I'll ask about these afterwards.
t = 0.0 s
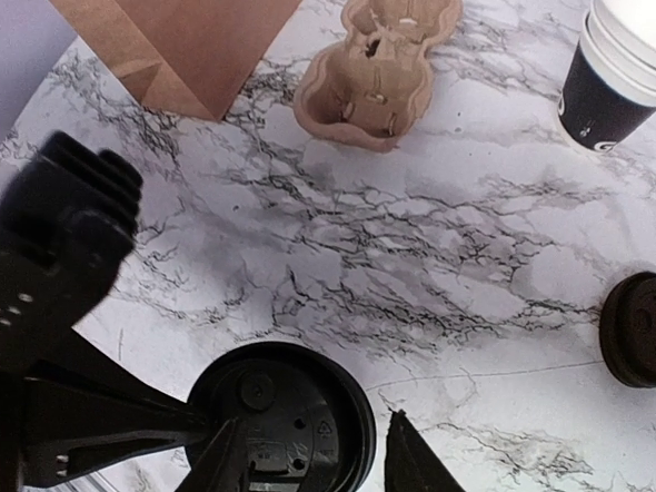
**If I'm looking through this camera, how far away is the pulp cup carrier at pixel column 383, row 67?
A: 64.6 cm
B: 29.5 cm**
B

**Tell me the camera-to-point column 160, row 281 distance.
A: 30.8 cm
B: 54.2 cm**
A

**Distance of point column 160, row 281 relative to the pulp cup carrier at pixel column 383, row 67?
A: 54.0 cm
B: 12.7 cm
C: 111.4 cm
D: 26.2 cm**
D

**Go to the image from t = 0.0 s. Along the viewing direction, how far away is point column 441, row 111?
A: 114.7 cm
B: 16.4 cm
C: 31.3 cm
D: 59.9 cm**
C

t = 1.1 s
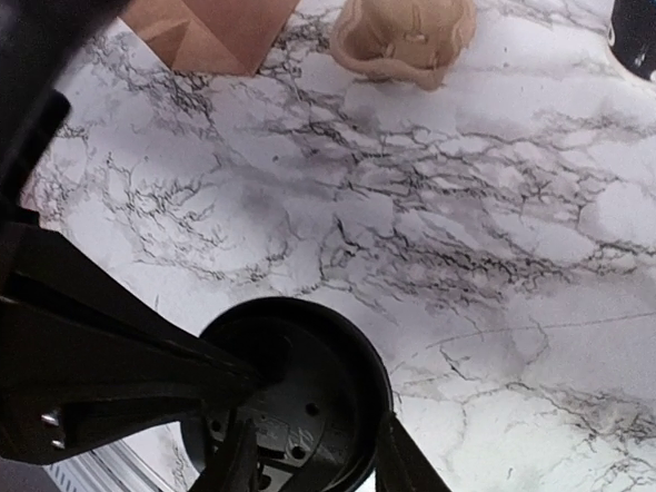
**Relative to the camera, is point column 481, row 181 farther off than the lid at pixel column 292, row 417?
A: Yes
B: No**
A

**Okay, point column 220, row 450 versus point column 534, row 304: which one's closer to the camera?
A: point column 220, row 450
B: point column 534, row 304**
A

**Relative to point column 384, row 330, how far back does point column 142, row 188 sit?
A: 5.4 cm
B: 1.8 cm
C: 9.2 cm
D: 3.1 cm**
C

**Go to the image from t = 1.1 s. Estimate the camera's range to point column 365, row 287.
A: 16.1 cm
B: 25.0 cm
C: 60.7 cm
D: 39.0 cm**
B

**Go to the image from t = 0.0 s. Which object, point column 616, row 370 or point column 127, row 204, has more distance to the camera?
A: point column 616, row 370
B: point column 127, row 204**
A

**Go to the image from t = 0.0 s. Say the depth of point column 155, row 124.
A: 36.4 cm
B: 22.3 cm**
A

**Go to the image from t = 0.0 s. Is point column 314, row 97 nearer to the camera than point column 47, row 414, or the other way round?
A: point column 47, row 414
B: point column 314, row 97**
A

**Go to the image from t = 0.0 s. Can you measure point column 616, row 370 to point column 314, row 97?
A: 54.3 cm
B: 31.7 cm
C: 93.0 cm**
B

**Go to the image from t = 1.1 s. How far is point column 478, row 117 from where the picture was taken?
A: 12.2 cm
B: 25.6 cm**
B

